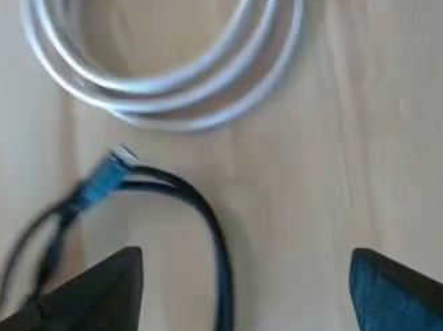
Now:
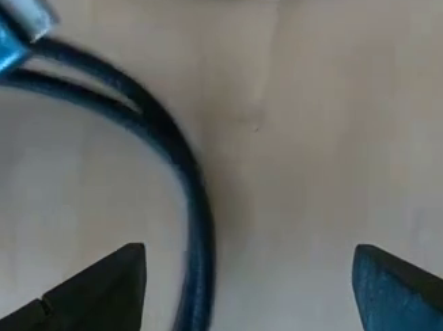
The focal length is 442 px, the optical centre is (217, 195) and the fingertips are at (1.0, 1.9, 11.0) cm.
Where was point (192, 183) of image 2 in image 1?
[212, 222]
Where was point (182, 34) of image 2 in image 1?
[192, 151]
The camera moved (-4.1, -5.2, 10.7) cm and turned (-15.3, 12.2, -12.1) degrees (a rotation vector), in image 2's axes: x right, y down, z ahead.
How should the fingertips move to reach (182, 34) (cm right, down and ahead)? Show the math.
Match in image 1: (192, 151)
Lens distortion: small
Corrected for the turn = (192, 151) rotated by (15.3, -12.2, 12.1) degrees = (114, 7)
Shift in x = 114 - 182 = -68 px
Pixels from centre = 114 - 217 = -103 px
Depth = (focal length × move right - pixels from centre × move ahead) / shift = (442 × (-4.1) - (-103) × 10.7) / (-68) = (-1812.2 - (-1102.1)) / (-68) = -710.1 / (-68) = 10.4 cm
Right of the camera = (x - centre x) × depth / focal length = (182 - 217) × 10.4 / 442 = -0.8 cm
Down from the camera = (y - centre y) × depth / focal length = (34 - 195) × 10.4 / 442 = -3.8 cm
Offset = (right, down, depth) - fingertips = (-0.8, -3.8, 10.4) - (1.0, 1.9, 11.0) = (-1.8, -5.7, -0.6) cm
Would the fingertips close on that exact spot? no
